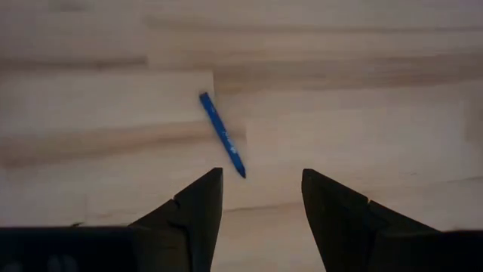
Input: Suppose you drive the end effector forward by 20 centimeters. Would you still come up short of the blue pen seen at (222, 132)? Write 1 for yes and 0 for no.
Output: 0
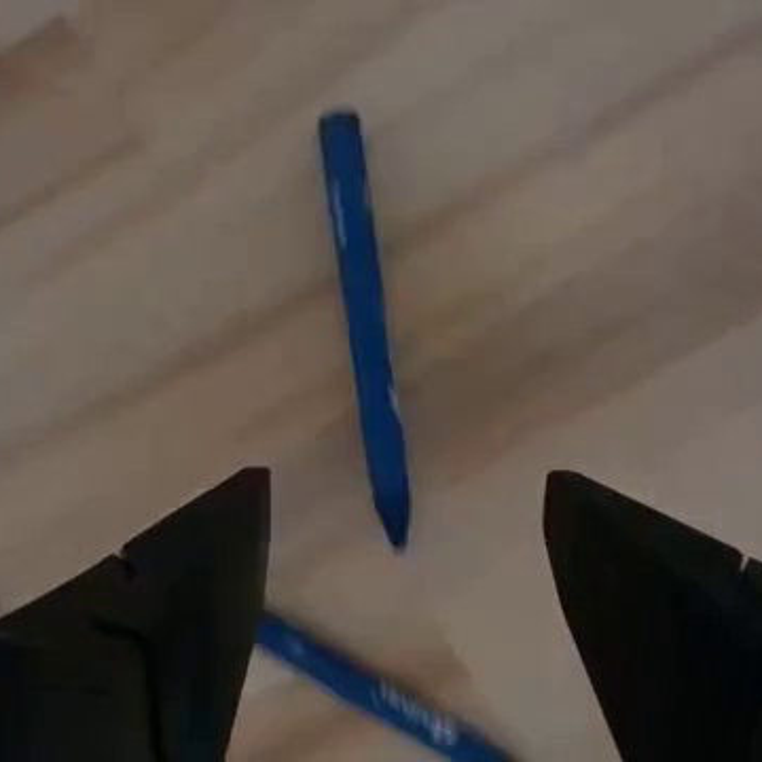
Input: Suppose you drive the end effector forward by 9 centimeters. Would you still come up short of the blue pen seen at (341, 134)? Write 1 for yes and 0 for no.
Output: 0
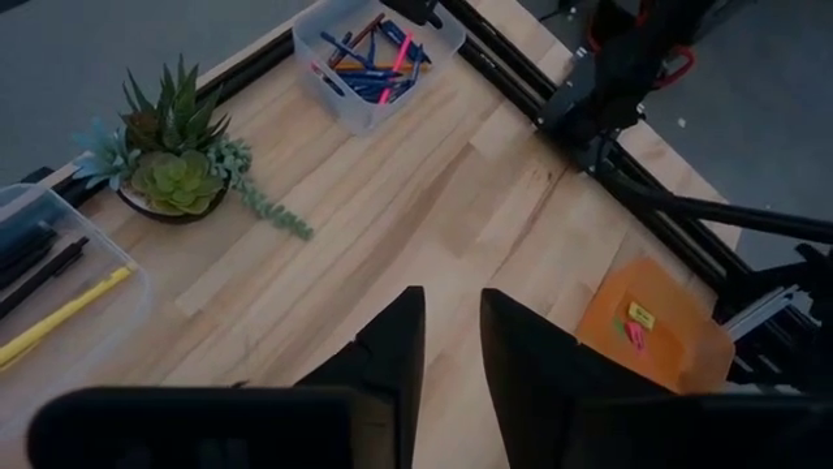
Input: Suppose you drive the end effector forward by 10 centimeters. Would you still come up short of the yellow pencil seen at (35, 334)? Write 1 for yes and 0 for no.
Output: 1
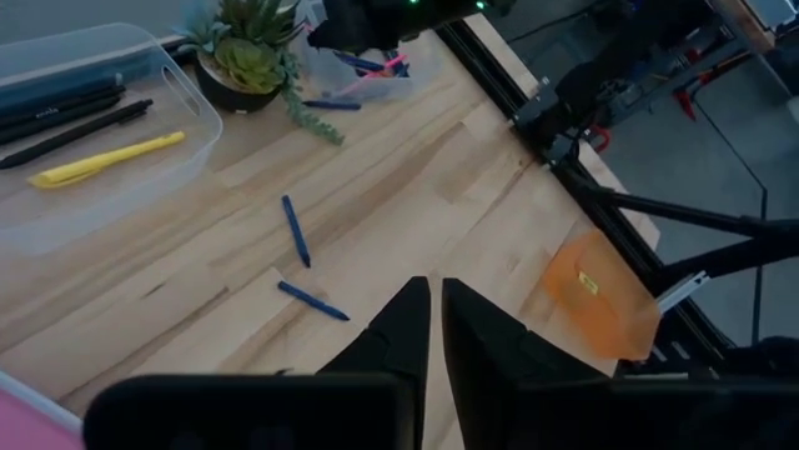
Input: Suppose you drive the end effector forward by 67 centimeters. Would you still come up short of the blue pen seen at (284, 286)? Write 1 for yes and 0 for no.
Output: 0
